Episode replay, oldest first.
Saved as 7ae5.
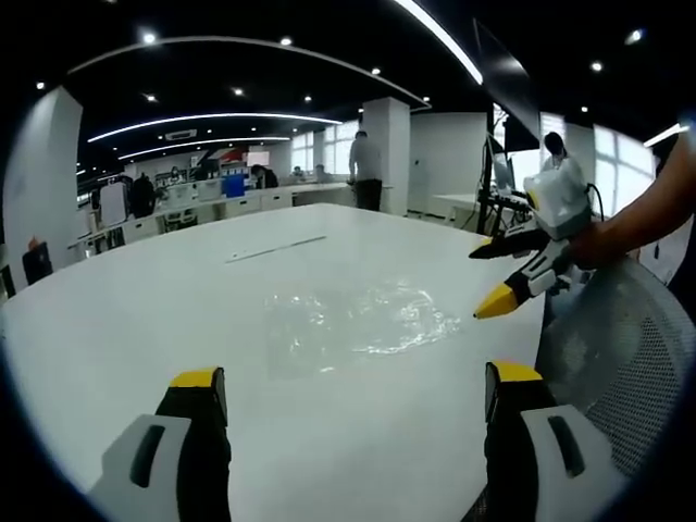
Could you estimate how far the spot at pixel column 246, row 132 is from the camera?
Its depth is about 505.9 cm.
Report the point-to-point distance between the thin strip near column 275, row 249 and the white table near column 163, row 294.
They're about 30.7 cm apart.
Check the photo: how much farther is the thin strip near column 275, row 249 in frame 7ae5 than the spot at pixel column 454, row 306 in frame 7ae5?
23.9 cm, approximately.
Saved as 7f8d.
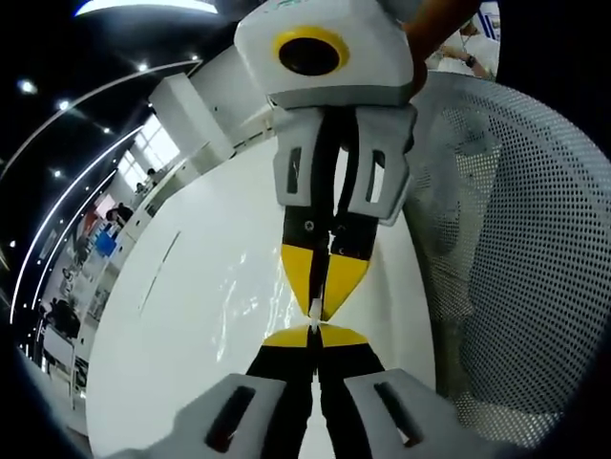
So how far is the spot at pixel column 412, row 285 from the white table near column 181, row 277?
I get 41.3 cm.
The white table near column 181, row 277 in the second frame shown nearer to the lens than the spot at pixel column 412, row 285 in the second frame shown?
no
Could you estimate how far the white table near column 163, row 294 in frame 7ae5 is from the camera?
33.3 cm, roughly.
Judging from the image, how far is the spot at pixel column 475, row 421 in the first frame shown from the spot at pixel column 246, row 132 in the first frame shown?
Around 686.9 cm.
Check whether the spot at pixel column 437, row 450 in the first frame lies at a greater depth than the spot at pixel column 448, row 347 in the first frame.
no
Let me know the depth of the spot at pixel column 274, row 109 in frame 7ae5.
424.6 cm from the camera.
